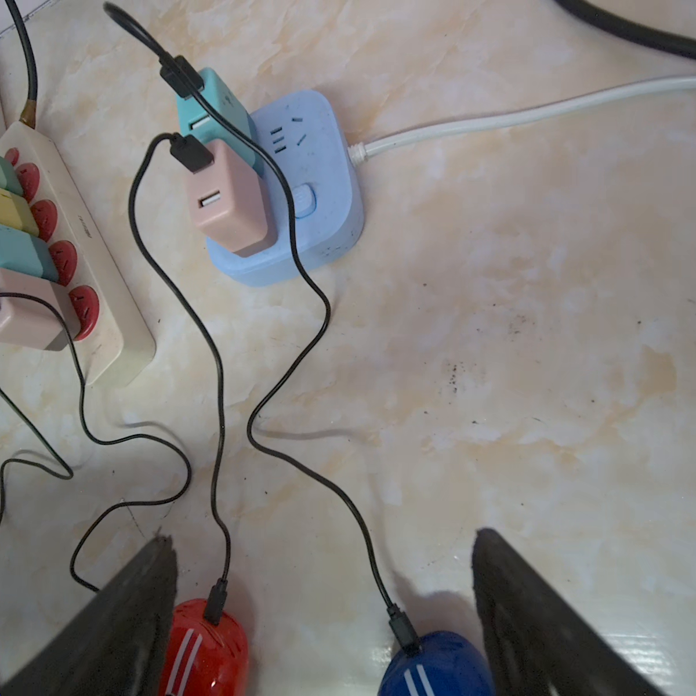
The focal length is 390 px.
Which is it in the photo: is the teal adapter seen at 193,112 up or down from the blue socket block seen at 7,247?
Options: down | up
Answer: up
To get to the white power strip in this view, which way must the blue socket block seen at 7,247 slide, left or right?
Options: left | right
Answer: right
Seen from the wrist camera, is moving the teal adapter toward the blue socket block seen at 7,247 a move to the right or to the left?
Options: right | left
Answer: left
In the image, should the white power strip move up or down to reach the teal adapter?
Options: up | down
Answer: up
